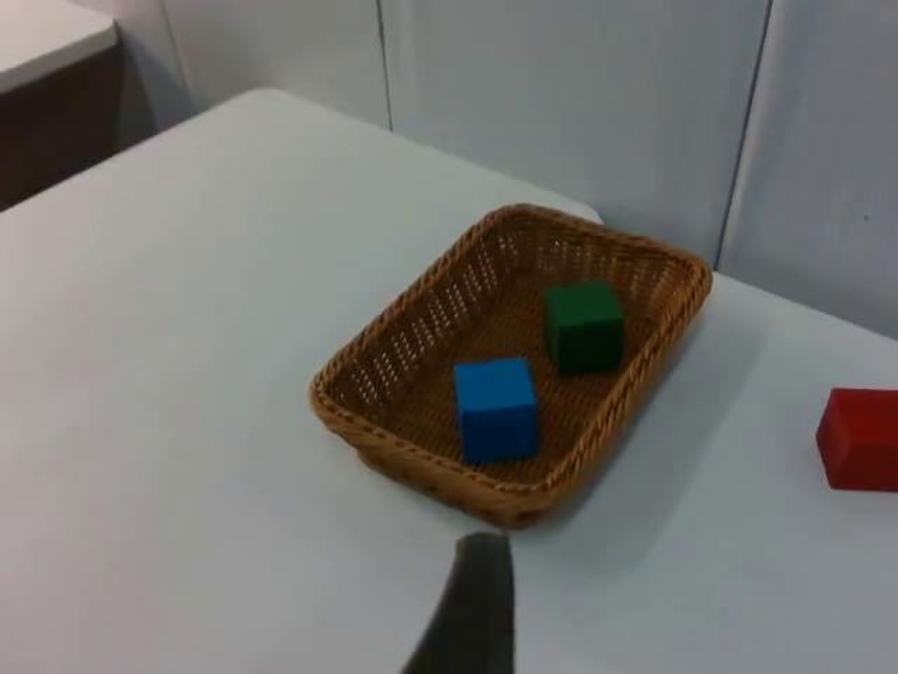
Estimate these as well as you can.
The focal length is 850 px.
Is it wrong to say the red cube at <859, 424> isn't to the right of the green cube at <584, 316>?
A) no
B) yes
B

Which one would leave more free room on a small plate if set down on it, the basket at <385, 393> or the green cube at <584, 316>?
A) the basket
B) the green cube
B

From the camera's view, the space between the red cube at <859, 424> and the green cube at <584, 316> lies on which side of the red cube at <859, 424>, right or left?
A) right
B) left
B

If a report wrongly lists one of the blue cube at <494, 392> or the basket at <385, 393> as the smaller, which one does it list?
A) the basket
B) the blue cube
A

